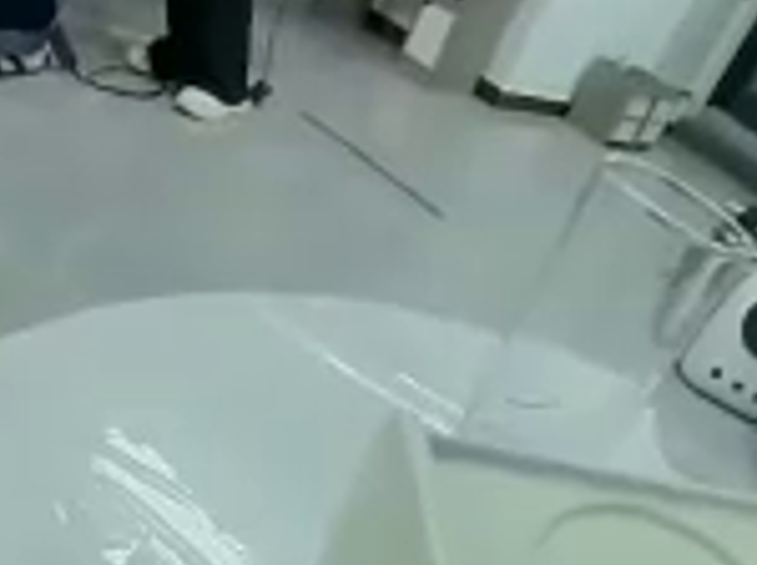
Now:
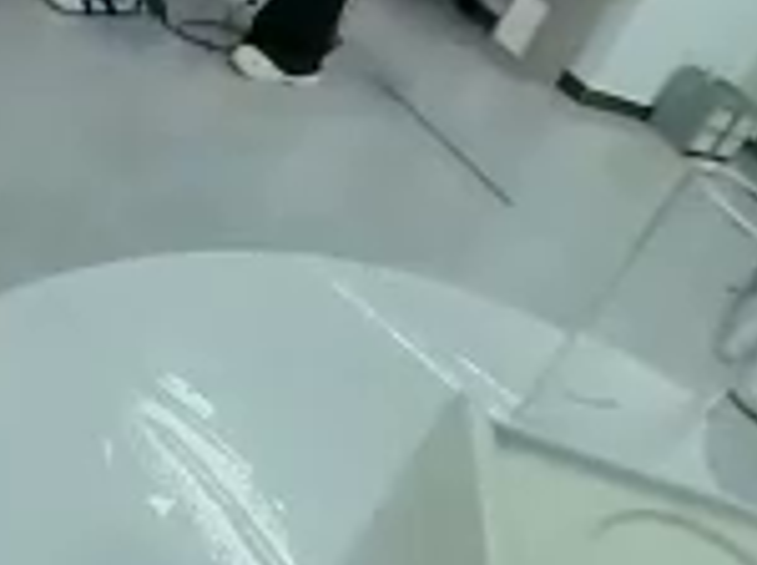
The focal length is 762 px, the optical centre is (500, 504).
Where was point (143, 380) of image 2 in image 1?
[89, 437]
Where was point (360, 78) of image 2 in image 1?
[276, 108]
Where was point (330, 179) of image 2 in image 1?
[257, 212]
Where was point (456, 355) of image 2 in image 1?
[395, 373]
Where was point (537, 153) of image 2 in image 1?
[461, 162]
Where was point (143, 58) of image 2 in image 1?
[58, 112]
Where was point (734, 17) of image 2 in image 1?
[640, 5]
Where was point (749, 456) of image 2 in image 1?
[704, 435]
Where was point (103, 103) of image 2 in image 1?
[22, 162]
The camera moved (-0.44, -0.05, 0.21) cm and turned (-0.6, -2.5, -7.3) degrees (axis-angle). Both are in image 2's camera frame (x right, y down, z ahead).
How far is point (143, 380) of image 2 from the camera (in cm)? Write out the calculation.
Match in image 1: (89, 437)
Lens distortion: too large to triangulate
Depth ≈ 24.2 cm
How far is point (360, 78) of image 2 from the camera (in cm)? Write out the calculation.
Match in image 1: (276, 108)
Lens distortion: too large to triangulate
Depth ≈ 226.8 cm
